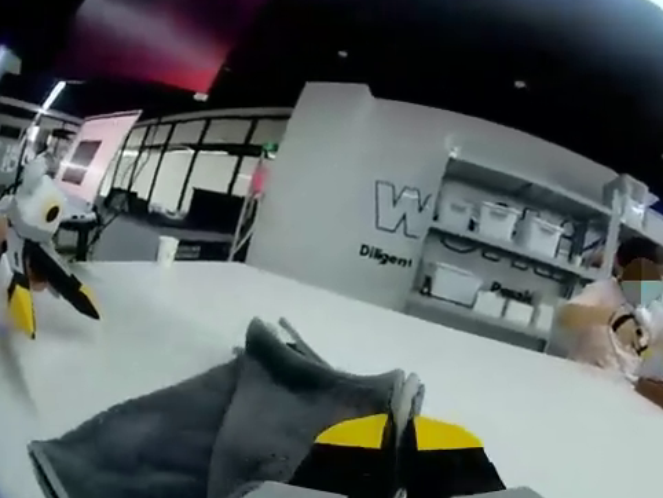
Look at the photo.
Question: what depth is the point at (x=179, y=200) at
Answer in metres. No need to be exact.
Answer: 4.25 metres

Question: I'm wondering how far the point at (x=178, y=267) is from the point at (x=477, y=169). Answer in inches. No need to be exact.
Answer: 85 inches

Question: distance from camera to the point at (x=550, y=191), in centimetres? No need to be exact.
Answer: 180 centimetres

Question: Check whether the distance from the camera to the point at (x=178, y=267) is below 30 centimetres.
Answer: No

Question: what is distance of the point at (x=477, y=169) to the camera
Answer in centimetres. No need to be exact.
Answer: 205 centimetres

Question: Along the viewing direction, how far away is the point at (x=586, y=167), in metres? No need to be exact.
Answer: 2.09 metres

